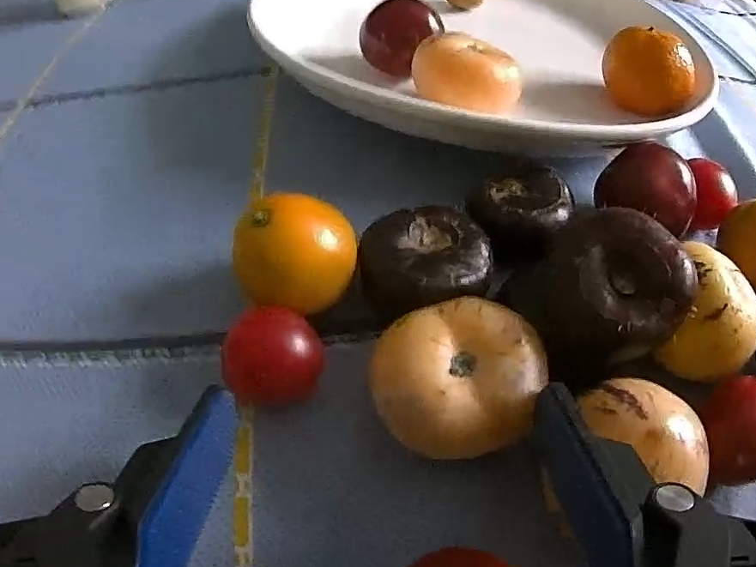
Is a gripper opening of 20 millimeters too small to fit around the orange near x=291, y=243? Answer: Yes.
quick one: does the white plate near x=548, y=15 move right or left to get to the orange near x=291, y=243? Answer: Left.
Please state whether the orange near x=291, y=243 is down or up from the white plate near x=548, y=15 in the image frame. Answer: Down.
